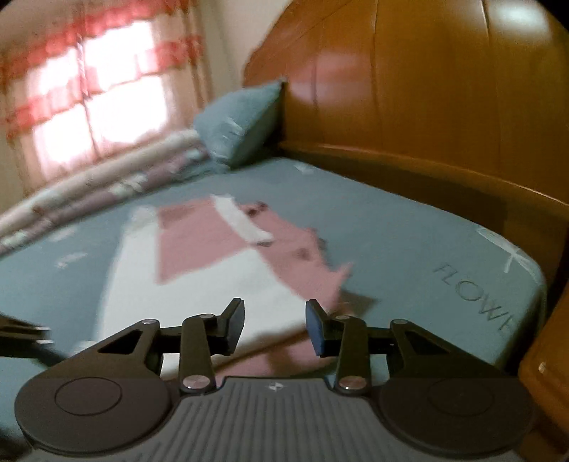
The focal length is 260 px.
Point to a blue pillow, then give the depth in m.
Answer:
(242, 121), 0.841 m

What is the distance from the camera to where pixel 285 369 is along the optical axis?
146 millimetres

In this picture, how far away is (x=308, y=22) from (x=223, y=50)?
2061 mm

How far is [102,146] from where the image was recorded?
1.999 meters

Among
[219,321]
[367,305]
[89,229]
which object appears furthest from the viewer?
[89,229]

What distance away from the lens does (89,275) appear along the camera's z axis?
1.210 ft

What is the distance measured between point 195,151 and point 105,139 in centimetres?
176.6

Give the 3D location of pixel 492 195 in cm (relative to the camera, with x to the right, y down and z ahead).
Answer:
(25.7, -5.7, 23.2)

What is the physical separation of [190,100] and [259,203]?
2.254 metres

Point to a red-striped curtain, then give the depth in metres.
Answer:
[89,88], 1.715 metres

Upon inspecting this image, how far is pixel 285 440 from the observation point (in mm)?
39

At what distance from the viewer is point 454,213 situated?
30.9cm

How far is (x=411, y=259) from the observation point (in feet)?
0.806

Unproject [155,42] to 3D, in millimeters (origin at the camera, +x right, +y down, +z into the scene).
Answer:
(-1181, -1956, 1779)

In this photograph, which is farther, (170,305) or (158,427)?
(170,305)

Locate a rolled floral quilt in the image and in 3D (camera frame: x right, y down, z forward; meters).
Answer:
[99,195], at (-0.742, -0.200, 0.899)

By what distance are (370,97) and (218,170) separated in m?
0.629

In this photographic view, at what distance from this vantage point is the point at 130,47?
5.598ft

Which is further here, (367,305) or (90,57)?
(90,57)

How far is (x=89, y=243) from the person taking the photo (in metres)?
0.534
